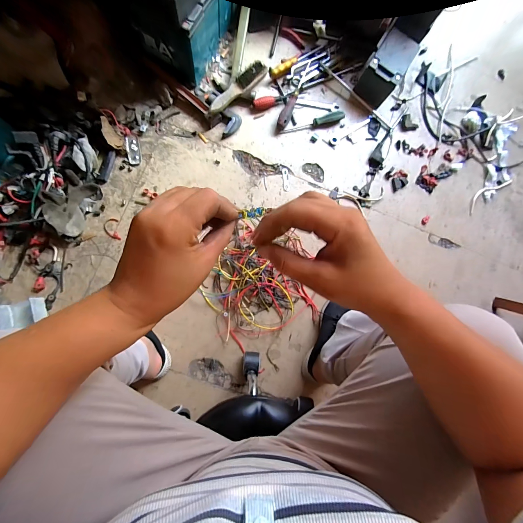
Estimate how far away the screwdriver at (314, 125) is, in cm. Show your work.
Edges: (279, 133), (339, 110)
Actual span parallel to the image plane ≈ 18.6 cm
Span in pixels = √((339 - 279)² + (133 - 110)²) = 64 px
Focal length ≈ 260 px
Distance from the camera = focal length × actual span / span in pixels = 260 × 18.6 / 64 = 75.6 cm
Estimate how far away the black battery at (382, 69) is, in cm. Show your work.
Edges: (408, 37), (361, 100)
Actual span parallel to the image plane ≈ 22.6 cm
Span in pixels = √((408 - 361)² + (100 - 37)²) = 79 px
Distance from the camera = focal length × actual span / span in pixels = 260 × 22.6 / 79 = 74.4 cm
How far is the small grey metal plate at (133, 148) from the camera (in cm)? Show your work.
Edges: (130, 135), (135, 166)
Actual span parallel to the image plane ≈ 8.3 cm
Span in pixels = √((135 - 130)² + (166 - 135)²) = 31 px
Distance from the camera = focal length × actual span / span in pixels = 260 × 8.3 / 31 = 69.6 cm
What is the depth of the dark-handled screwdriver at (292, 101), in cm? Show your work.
Edges: (310, 63), (276, 133)
Actual span parallel to the image plane ≈ 22.2 cm
Span in pixels = √((310 - 276)² + (133 - 63)²) = 78 px
Distance from the camera = focal length × actual span / span in pixels = 260 × 22.2 / 78 = 74.0 cm
